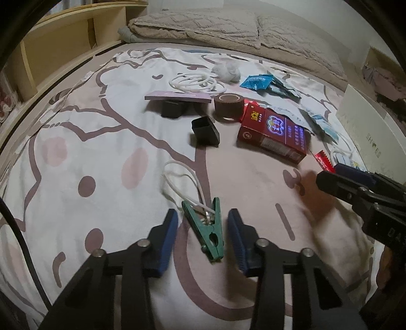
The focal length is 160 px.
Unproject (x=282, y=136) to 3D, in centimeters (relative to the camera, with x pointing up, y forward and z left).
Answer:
(4.4, 16.3, -9.5)

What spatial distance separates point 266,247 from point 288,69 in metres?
0.552

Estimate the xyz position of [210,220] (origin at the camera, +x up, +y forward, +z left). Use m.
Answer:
(-0.036, 0.118, -0.007)

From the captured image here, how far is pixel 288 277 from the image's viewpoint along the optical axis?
0.318ft

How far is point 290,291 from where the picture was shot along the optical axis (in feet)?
0.292

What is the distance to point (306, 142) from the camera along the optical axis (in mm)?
199

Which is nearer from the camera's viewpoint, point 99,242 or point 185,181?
point 99,242

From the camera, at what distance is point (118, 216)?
114 mm

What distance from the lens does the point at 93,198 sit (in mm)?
118

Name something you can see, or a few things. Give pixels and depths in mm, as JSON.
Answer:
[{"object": "purple card", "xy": [177, 97], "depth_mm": 191}, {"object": "black box", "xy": [205, 129], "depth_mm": 162}, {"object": "brown tape roll", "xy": [228, 105], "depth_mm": 189}, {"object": "green clothes peg", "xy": [207, 230], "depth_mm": 109}]

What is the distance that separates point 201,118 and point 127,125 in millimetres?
99

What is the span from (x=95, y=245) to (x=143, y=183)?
0.071 m

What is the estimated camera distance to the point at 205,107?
0.221 metres

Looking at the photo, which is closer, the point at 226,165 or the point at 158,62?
the point at 226,165

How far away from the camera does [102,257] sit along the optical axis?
63 millimetres

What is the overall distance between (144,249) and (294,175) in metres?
0.170

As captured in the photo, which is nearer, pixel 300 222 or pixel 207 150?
pixel 300 222

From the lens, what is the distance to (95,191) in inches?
4.82
